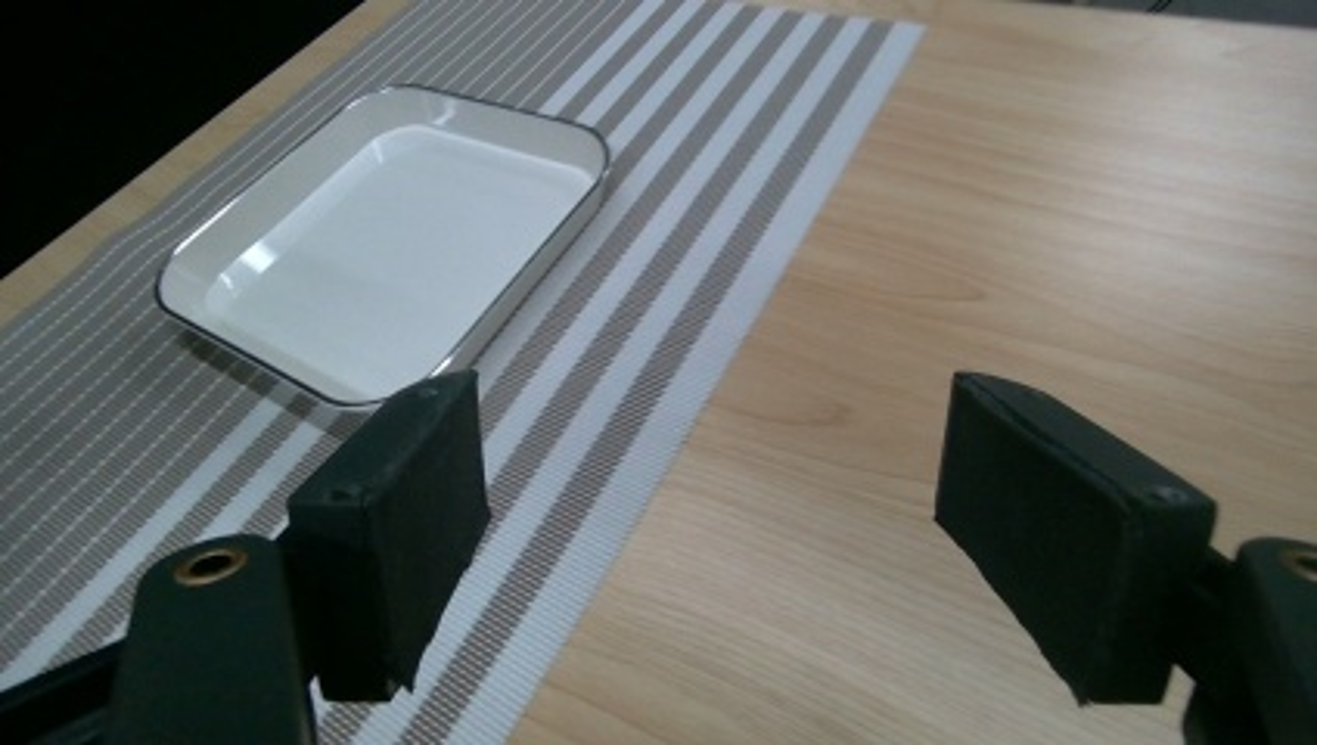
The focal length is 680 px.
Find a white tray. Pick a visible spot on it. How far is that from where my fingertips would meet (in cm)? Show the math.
Where the fingertips would meet: at (710, 411), depth ≈ 11.2 cm
White tray: at (389, 234), depth ≈ 28.8 cm
Forward = object depth - fingertip depth = 28.8 - 11.2 = 17.6 cm
Right of the fingertips ≈ -12.3 cm
Down from the fingertips ≈ -6.5 cm
Straight-line distance = √(forward² + right² + down²) = √(17.6² + (-12.3)² + (-6.5)²) = 22.4 cm
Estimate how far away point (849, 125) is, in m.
0.285
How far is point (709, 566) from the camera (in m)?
0.187
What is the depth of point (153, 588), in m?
0.061
